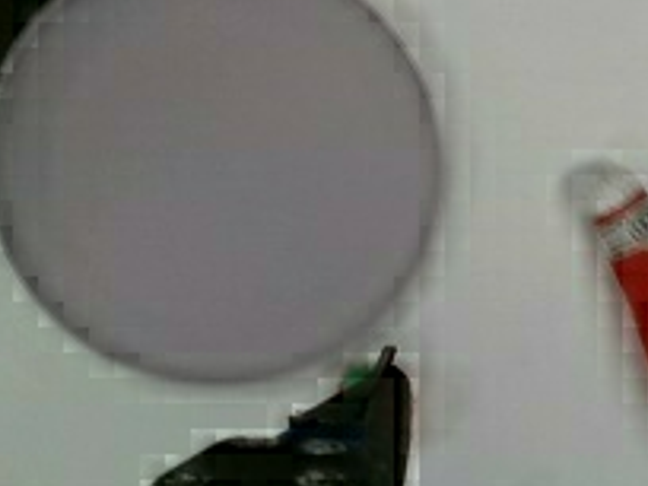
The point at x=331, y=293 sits 53.9 cm from the camera.
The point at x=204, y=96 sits 54.1 cm from the camera.
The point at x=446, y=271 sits 55.3 cm from the camera.
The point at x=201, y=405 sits 56.5 cm from the camera.
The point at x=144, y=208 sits 54.6 cm from the camera.
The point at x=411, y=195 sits 53.7 cm from the camera.
